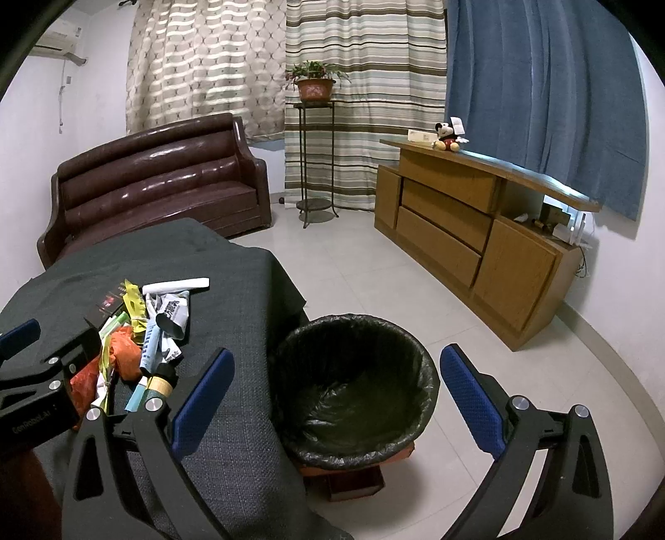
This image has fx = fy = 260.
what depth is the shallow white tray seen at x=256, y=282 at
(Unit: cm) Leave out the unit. Can't see any shallow white tray.
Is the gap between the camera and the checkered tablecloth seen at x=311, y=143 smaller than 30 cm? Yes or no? Can't see any checkered tablecloth.
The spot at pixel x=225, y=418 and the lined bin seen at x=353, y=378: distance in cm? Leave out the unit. 30.2
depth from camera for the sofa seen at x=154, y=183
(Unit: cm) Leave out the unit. 153.0
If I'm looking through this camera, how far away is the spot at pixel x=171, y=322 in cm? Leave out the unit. 20.4
